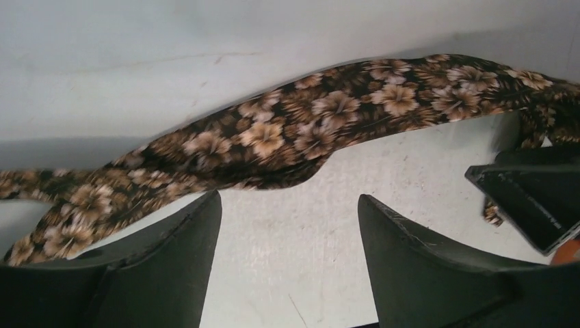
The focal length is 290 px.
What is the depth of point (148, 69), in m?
0.192
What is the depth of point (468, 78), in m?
0.204
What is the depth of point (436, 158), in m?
0.269
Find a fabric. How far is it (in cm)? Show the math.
Location: (262, 143)
Edge pixels: (35, 199), (562, 80)
Span in pixels = sqrt((562 - 35)**2 + (199 - 80)**2) = 540 px
Actual span ~ 38.0 cm
Depth = focal length * actual span / span in pixels = 290 * 38.0 / 540 = 20.4 cm
